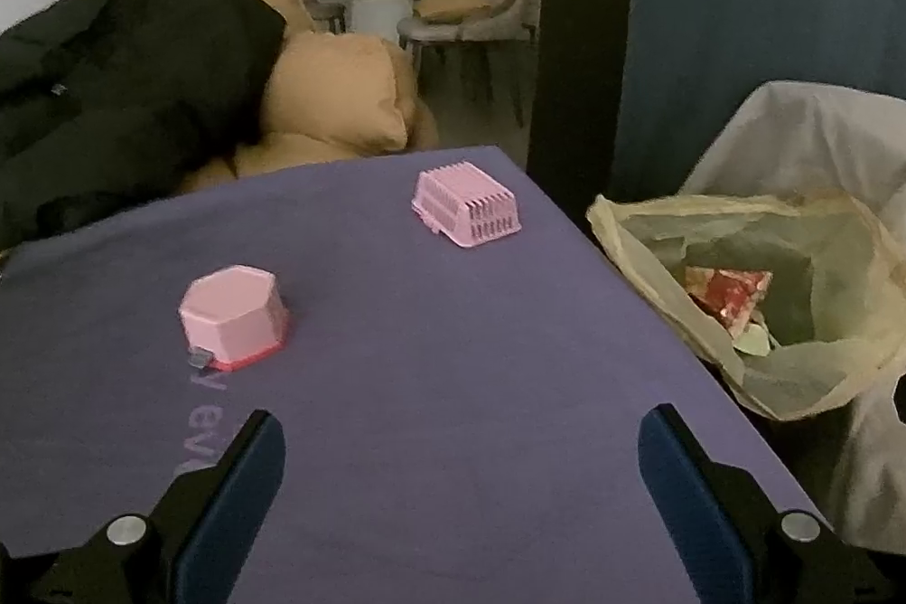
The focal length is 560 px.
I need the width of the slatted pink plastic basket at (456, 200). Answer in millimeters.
80 mm.
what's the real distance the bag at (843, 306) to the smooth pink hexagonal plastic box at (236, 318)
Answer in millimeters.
441 mm.
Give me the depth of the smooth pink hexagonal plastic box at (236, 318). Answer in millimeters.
299 mm.
